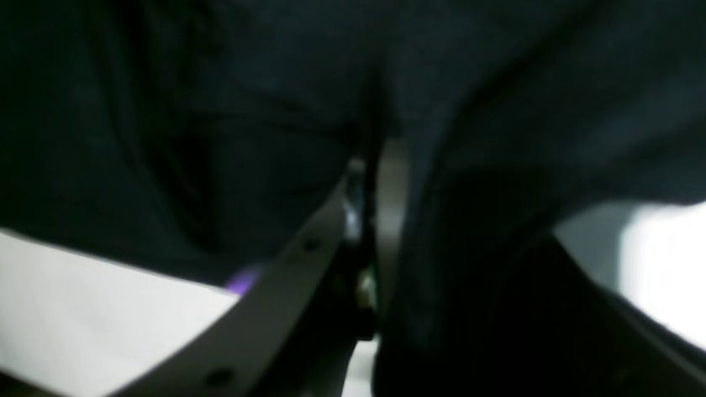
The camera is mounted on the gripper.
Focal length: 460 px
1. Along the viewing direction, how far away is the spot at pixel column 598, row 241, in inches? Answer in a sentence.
From the lens, the spot at pixel column 598, row 241 is about 6.2 inches away.
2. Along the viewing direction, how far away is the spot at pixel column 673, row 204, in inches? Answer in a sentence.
From the lens, the spot at pixel column 673, row 204 is about 5.6 inches away.
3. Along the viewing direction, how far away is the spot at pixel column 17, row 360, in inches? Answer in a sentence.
From the lens, the spot at pixel column 17, row 360 is about 13.1 inches away.
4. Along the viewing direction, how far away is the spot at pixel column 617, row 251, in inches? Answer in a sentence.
From the lens, the spot at pixel column 617, row 251 is about 6.1 inches away.
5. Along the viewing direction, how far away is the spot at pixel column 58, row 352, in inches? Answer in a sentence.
From the lens, the spot at pixel column 58, row 352 is about 12.3 inches away.
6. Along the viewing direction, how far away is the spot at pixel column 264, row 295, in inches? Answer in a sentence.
From the lens, the spot at pixel column 264, row 295 is about 3.0 inches away.
